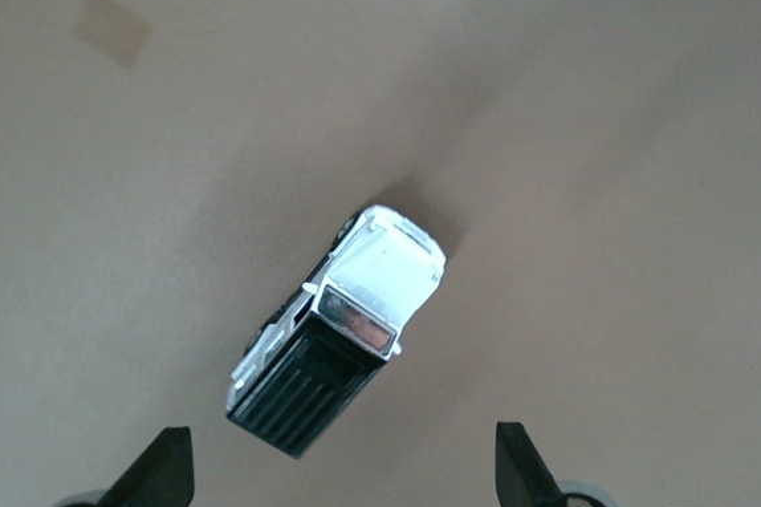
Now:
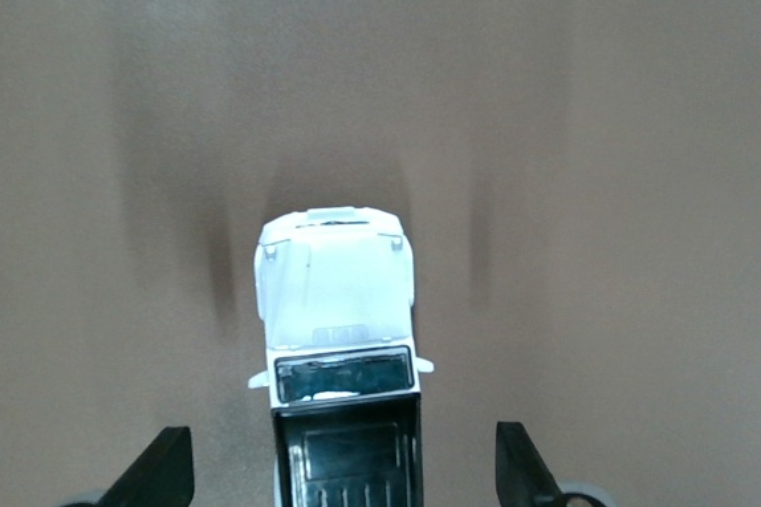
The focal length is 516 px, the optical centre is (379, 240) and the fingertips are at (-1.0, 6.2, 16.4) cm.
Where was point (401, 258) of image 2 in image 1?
[432, 285]
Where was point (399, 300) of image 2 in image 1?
[412, 306]
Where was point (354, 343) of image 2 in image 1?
[372, 308]
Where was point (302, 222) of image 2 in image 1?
[398, 224]
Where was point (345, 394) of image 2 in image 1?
[349, 332]
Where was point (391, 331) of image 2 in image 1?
[395, 317]
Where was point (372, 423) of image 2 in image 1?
[352, 357]
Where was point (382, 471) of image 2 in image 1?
[336, 383]
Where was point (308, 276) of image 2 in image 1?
[379, 257]
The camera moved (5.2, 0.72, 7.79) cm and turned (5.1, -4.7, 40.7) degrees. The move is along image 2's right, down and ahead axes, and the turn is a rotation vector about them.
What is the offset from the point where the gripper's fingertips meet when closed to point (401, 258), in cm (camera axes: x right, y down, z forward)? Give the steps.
In image 1: (432, 285)
Lens distortion: small
Corrected for the turn = (432, 285) rotated by (-5.1, 4.7, -40.7) degrees = (505, 268)
Parallax in x = 505 - 401 = 104 px
Pixels from centre = 505 - 379 = 126 px
Depth = (focal length · move right - pixels from centre · move ahead) / parallax = (516 · 5.2 - 126 · 7.79) / 104 = (2683.2 - 981.54) / 104 = 1701.66 / 104 = 16.4 cm
Right of the camera = (x - centre x) · depth / focal length = (401 - 379) · 16.4 / 516 = 0.7 cm
Down from the camera = (y - centre y) · depth / focal length = (258 - 240) · 16.4 / 516 = 0.6 cm
Offset = (right, down, depth) - fingertips = (0.7, 0.6, 16.4) - (-1.0, 6.2, 16.4) = (1.7, -5.6, 0.0) cm
Between the fingers? no
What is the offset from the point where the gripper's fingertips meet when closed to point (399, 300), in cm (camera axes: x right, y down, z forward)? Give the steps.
In image 1: (412, 306)
Lens distortion: small
Corrected for the turn = (412, 306) rotated by (-5.1, 4.7, -40.7) degrees = (504, 297)
Parallax in x = 504 - 399 = 105 px
Pixels from centre = 504 - 379 = 125 px
Depth = (focal length · move right - pixels from centre · move ahead) / parallax = (516 · 5.2 - 125 · 7.79) / 105 = (2683.2 - 973.75) / 105 = 1709.45 / 105 = 16.3 cm
Right of the camera = (x - centre x) · depth / focal length = (399 - 379) · 16.3 / 516 = 0.6 cm
Down from the camera = (y - centre y) · depth / focal length = (300 - 240) · 16.3 / 516 = 1.9 cm
Offset = (right, down, depth) - fingertips = (0.6, 1.9, 16.3) - (-1.0, 6.2, 16.4) = (1.6, -4.3, -0.1) cm
Between the fingers? no
